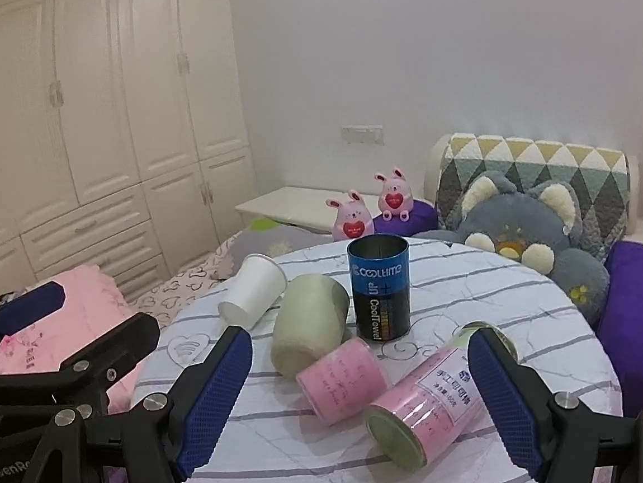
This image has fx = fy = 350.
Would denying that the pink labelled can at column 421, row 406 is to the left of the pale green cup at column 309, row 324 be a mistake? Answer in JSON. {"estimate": "no"}
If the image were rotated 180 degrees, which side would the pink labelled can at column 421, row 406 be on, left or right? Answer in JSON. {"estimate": "left"}
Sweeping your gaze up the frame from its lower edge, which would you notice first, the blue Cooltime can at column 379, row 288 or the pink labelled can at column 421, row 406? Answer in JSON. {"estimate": "the pink labelled can"}
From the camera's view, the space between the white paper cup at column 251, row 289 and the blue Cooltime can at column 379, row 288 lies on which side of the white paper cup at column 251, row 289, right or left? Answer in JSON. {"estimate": "right"}
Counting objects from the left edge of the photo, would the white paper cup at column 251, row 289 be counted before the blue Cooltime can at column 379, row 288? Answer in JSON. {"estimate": "yes"}
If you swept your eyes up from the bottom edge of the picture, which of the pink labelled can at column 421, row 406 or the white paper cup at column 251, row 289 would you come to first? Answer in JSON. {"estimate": "the pink labelled can"}
